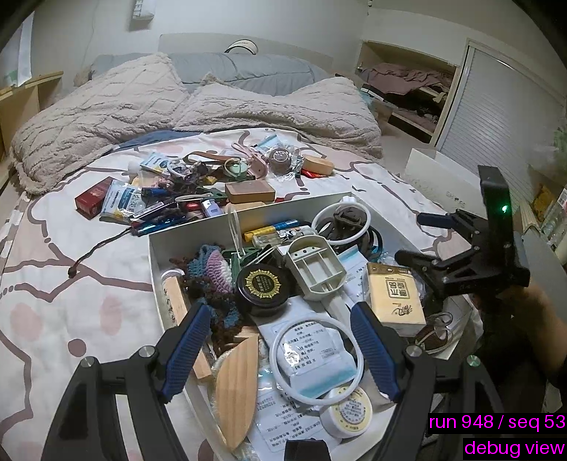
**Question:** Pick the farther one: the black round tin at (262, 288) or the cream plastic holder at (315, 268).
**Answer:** The cream plastic holder

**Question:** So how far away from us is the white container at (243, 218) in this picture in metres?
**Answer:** 0.275 m

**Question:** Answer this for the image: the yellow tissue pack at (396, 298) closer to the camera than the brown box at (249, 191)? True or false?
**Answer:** True

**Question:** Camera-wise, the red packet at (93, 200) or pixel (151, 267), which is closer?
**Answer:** Pixel (151, 267)

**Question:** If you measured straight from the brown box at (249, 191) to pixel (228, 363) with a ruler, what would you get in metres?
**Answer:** 0.264 m

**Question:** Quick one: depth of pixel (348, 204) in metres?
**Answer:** 0.313 m

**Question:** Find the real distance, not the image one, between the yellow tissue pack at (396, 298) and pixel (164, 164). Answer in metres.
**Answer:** 0.415 m

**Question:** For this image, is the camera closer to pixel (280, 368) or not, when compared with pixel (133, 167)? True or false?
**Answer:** True

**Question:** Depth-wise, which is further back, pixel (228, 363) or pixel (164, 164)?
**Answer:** Pixel (164, 164)

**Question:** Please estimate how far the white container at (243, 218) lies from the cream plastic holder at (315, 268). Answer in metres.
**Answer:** 0.110 m

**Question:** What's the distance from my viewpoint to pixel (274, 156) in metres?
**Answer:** 0.447 m

